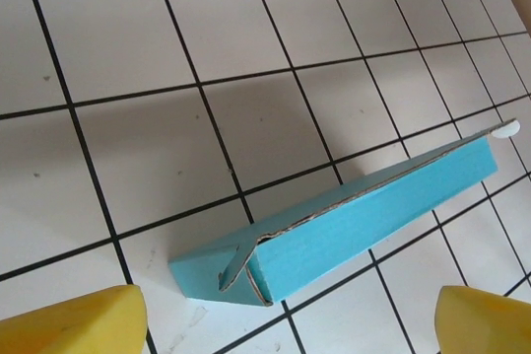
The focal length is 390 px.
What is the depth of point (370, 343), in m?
0.33
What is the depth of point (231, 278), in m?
0.18
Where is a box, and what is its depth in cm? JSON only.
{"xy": [365, 219], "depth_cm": 19.8}
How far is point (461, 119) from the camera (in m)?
0.48
